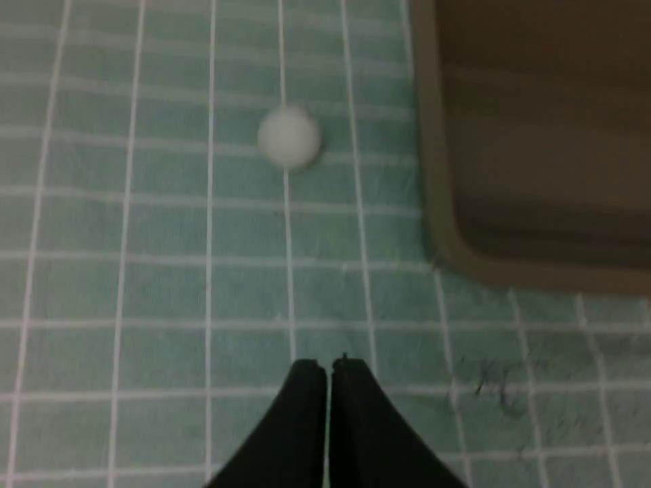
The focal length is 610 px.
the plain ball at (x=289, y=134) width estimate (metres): 0.038
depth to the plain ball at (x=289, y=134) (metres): 0.370
